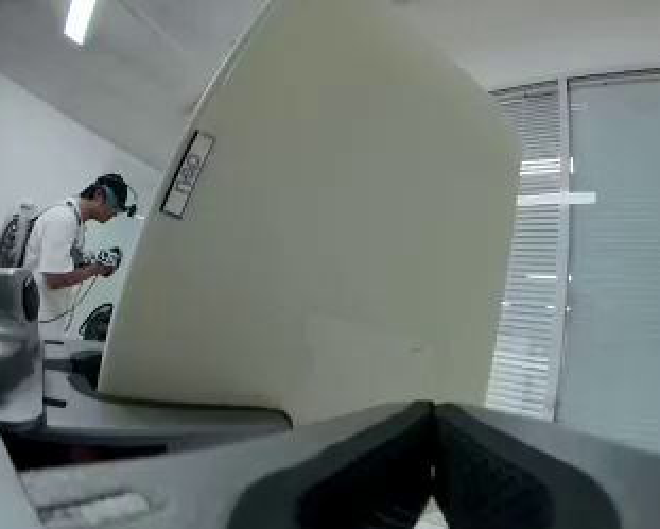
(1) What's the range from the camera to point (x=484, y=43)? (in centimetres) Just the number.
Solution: 134.2
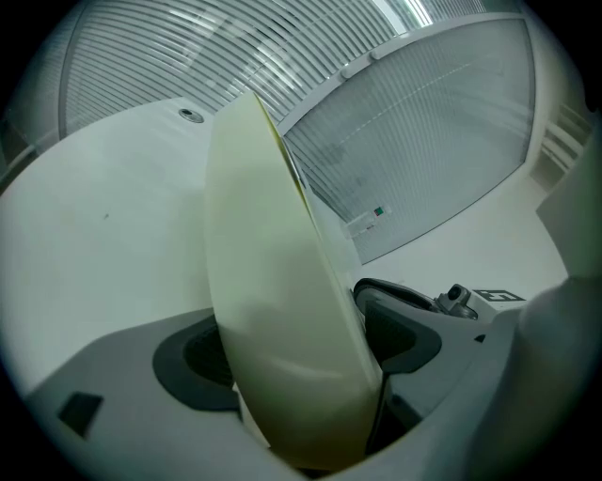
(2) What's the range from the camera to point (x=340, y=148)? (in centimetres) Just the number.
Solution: 46.3
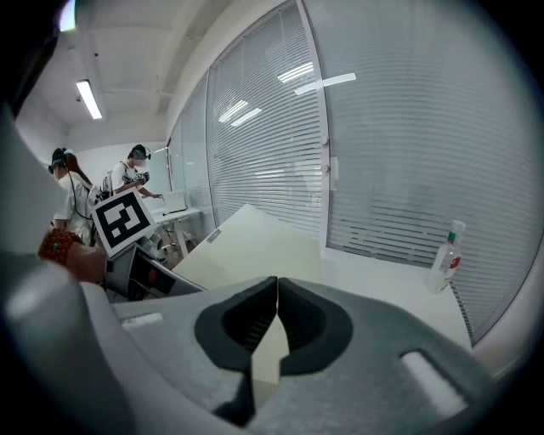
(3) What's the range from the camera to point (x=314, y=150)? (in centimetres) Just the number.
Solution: 51.9
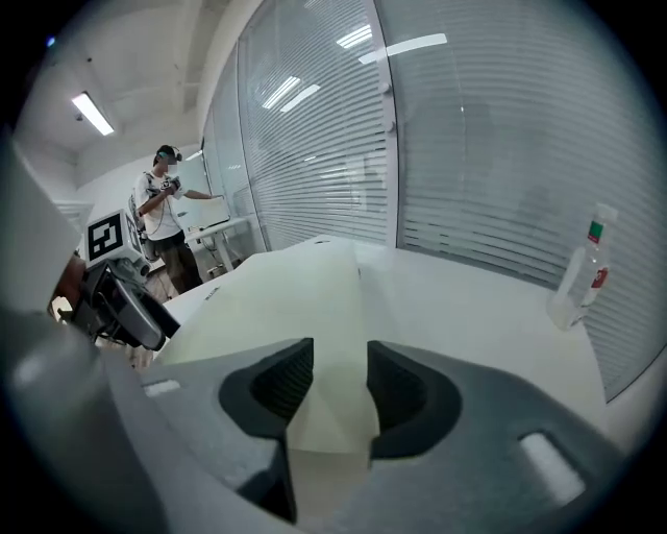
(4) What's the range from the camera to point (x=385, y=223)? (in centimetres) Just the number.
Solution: 49.0
